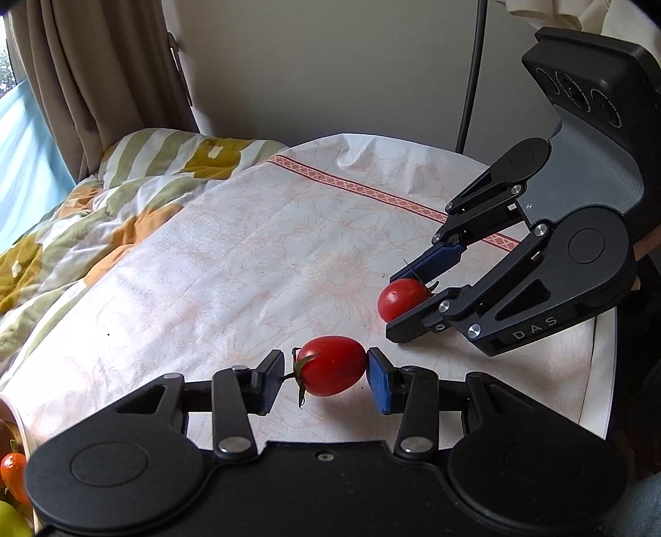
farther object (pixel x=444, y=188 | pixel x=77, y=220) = pixel x=77, y=220
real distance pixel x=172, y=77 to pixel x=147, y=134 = 398 mm
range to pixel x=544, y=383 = 154 mm
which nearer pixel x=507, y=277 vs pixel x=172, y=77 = pixel x=507, y=277
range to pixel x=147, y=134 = 827 mm
